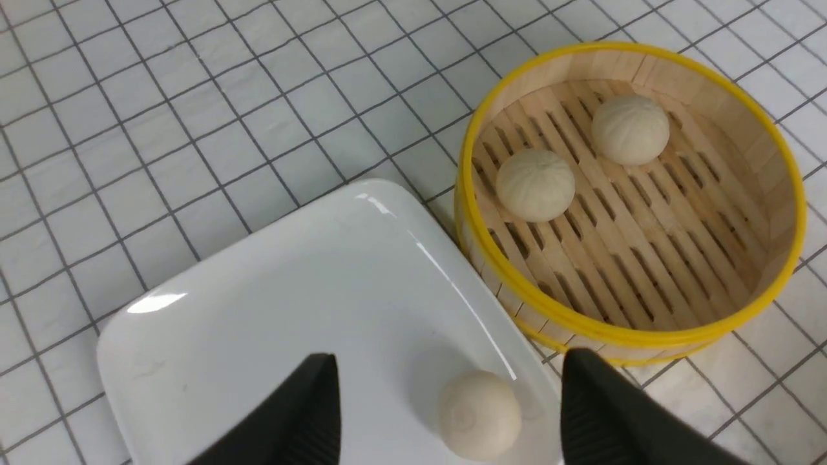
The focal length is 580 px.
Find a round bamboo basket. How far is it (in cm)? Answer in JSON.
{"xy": [630, 279], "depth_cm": 38.9}
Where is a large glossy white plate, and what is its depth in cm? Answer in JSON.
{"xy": [351, 283], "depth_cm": 41.5}
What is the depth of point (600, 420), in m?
0.096
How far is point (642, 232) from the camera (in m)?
0.403
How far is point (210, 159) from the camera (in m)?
0.466
